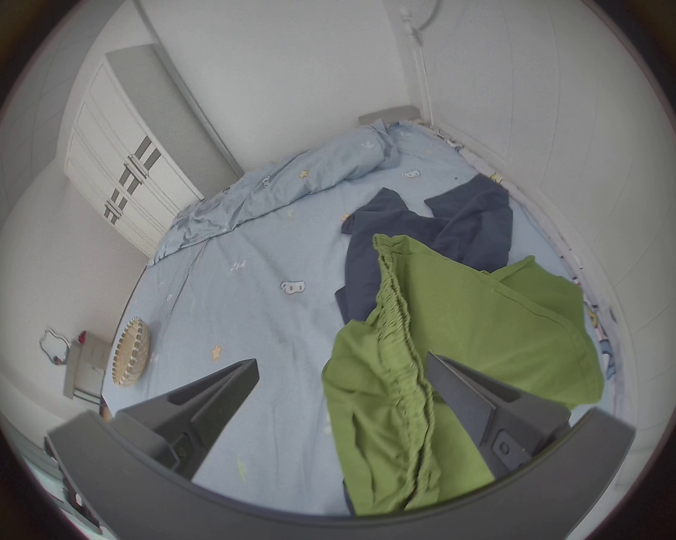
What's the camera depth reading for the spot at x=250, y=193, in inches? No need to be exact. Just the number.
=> 25
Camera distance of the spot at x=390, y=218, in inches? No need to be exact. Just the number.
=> 13
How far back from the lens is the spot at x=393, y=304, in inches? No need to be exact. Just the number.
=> 7
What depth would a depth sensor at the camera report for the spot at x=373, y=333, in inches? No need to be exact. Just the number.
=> 8
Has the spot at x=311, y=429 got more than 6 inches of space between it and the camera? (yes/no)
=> Yes.
